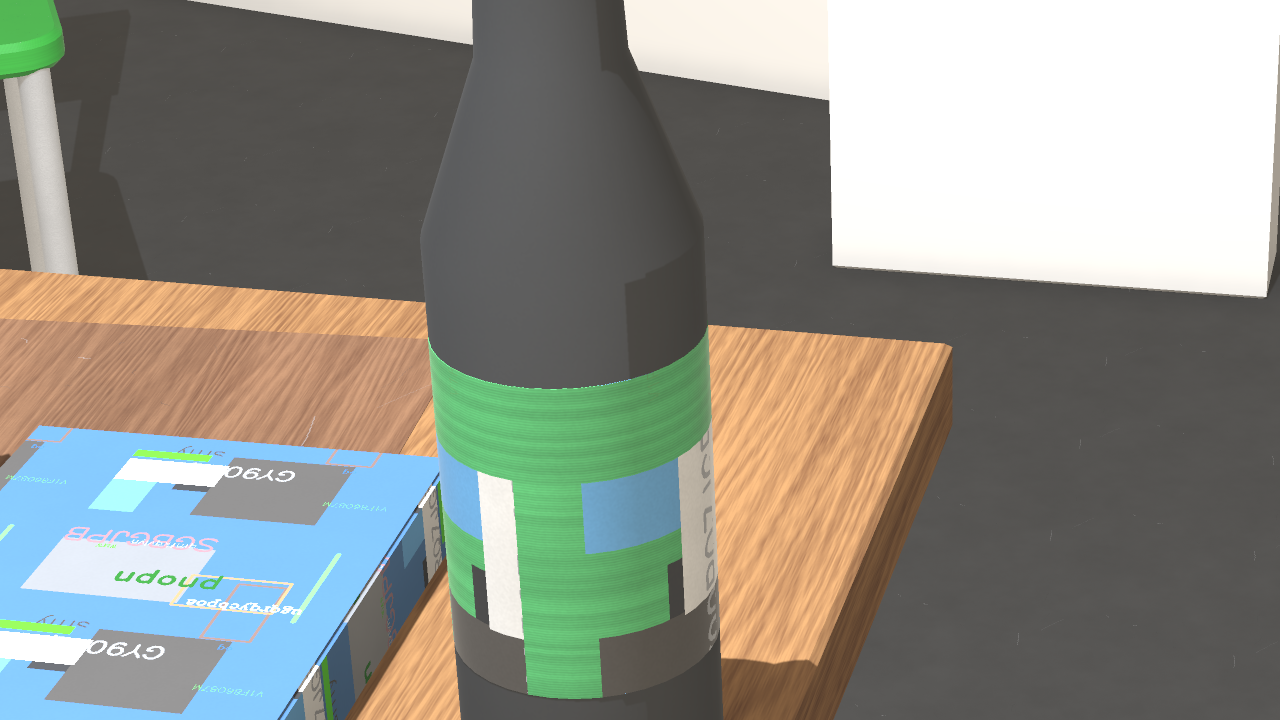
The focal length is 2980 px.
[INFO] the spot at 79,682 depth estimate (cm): 69.2
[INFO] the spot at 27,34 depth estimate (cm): 250.9
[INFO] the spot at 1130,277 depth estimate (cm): 303.1
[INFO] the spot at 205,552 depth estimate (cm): 74.5
